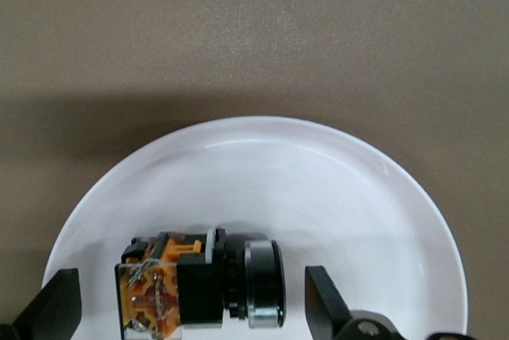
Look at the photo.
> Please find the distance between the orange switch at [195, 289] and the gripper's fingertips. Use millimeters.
Approximately 13 mm.
